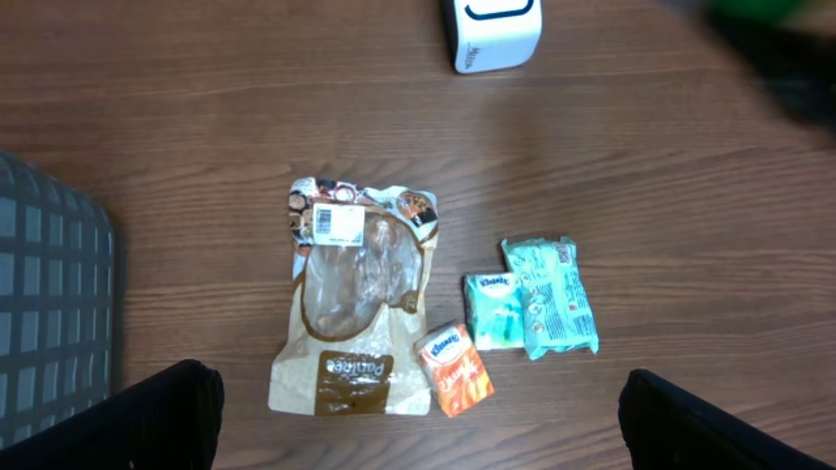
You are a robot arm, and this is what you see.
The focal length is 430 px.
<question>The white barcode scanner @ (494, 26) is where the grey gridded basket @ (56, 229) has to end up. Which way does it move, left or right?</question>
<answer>right</answer>
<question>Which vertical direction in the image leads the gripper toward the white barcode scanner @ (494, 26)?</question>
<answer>up</answer>
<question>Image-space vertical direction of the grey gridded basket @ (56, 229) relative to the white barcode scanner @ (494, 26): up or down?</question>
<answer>down</answer>
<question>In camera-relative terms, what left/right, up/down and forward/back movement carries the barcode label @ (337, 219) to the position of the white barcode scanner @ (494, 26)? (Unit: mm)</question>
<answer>right: 153, up: 193, forward: 10</answer>
